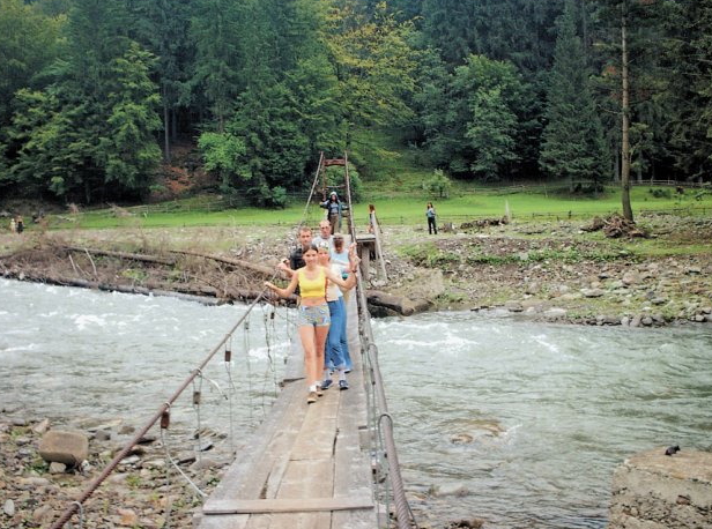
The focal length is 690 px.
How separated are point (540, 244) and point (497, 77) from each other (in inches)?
1285

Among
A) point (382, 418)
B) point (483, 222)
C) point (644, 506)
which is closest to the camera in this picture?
point (382, 418)

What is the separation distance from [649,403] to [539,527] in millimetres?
4631

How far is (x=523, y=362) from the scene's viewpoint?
13.5m

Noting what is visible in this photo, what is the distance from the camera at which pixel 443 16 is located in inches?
2347

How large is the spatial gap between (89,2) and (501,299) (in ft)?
127

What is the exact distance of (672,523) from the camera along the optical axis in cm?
598

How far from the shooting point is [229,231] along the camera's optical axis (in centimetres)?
2992

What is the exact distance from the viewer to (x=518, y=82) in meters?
52.5

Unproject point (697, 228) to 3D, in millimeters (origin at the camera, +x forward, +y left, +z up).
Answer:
(25344, -12661, 1350)

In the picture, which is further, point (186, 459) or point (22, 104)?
point (22, 104)

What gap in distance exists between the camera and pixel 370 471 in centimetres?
542

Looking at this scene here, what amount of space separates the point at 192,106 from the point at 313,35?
12.6 metres

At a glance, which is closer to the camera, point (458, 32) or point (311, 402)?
point (311, 402)

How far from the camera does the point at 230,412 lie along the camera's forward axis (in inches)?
407

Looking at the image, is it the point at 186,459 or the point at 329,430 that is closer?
the point at 329,430

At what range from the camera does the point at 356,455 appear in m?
5.79

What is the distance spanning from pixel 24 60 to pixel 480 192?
111 ft

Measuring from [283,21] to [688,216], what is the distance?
31542 mm

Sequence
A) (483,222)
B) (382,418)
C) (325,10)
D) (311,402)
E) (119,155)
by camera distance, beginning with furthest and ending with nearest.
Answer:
1. (325,10)
2. (119,155)
3. (483,222)
4. (311,402)
5. (382,418)

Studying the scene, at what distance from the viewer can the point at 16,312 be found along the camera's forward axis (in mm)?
19325

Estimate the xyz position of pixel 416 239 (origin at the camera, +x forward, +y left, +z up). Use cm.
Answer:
(2660, -236, 96)

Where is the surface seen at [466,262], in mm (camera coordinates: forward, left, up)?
(23038, -3711, 59)
